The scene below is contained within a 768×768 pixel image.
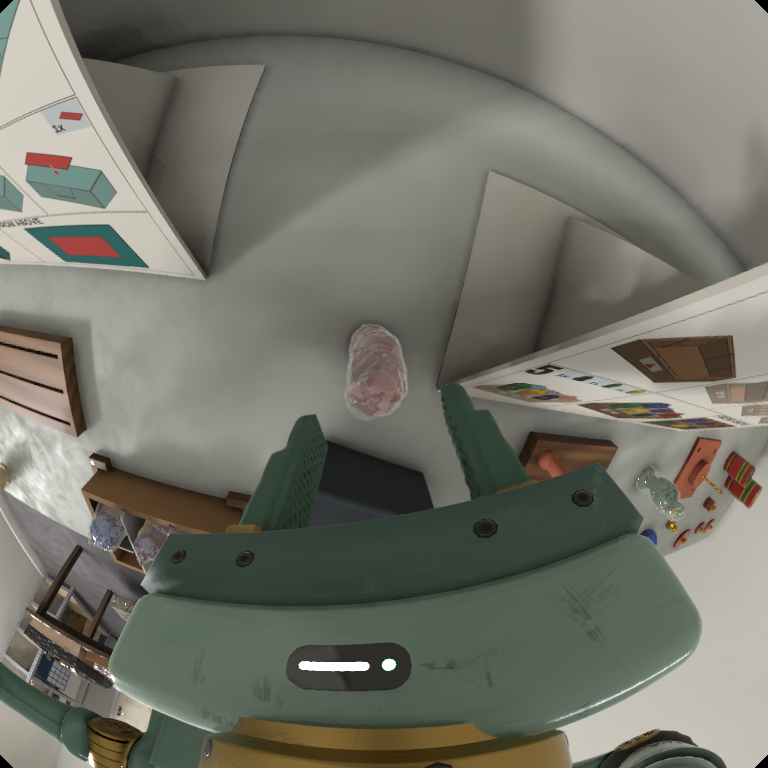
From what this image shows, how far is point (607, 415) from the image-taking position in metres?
0.28

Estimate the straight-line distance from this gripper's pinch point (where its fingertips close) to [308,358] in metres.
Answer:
0.13

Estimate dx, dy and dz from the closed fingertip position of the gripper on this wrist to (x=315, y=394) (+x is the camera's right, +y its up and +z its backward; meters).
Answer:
(-0.058, 0.007, -0.120)

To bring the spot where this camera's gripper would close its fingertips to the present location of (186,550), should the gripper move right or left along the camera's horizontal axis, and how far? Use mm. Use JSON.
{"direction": "left", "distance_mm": 48}

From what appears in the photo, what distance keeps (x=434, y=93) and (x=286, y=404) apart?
296 millimetres

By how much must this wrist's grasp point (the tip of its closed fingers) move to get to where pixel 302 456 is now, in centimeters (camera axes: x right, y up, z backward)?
(-3.0, -1.2, 3.2)

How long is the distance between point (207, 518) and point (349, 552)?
0.978 feet

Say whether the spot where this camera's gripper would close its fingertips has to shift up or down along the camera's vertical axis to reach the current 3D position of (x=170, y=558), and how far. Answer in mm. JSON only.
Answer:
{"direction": "down", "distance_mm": 27}

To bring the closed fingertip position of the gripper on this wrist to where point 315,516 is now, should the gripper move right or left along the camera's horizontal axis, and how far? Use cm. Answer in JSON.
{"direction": "left", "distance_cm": 5.1}

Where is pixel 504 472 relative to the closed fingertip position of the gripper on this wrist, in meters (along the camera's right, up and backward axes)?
(0.035, -0.008, 0.069)

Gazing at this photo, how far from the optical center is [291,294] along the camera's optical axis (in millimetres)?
238

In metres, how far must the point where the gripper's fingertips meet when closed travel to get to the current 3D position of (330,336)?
0.12

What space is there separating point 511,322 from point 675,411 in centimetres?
18.0

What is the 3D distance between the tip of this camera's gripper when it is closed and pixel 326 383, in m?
0.13

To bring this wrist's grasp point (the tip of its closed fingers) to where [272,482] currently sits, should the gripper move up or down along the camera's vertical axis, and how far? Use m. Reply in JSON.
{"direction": "down", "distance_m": 0.018}

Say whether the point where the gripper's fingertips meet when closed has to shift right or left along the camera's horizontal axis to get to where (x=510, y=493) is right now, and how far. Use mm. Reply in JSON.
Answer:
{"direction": "right", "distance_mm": 27}

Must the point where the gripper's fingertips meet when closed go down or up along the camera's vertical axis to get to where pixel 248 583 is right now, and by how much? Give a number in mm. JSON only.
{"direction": "down", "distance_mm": 24}

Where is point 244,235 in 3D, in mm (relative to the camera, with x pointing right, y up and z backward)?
(-108, 115, -216)

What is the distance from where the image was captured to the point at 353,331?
0.25m

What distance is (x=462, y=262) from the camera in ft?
0.79
